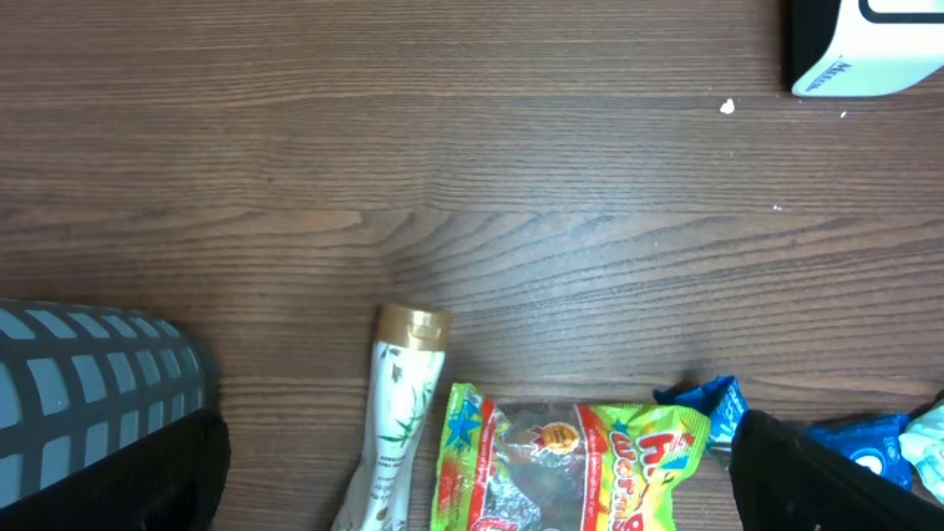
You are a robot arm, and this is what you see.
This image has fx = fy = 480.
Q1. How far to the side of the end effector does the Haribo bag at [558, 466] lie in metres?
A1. right 0.054 m

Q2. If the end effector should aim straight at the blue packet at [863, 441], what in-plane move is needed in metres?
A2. right 0.262 m / down 0.174 m

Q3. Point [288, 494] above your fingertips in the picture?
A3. no

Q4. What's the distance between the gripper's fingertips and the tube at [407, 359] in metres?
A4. 0.209 m

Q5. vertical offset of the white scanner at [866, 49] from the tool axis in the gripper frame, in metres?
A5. up 0.064 m

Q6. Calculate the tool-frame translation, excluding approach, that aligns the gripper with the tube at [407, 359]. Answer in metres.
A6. left 0.041 m / down 0.111 m

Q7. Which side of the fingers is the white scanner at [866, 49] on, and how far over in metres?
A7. right 0.257 m

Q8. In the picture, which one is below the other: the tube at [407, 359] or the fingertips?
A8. the fingertips

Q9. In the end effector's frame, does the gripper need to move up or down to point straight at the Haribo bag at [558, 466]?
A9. down

